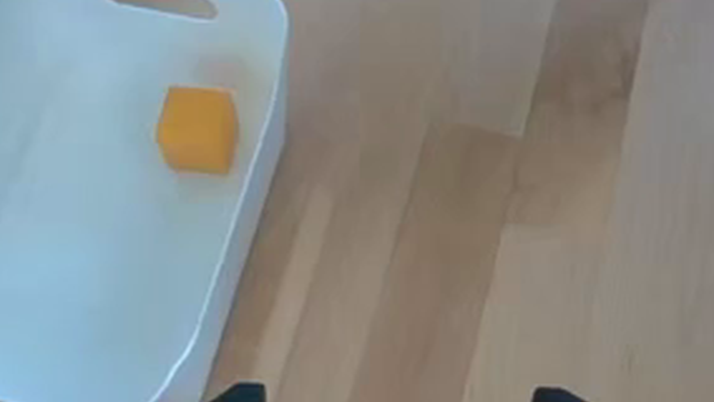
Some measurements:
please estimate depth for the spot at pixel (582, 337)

0.374 m

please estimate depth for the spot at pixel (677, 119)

0.424 m

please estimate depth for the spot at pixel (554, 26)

0.451 m

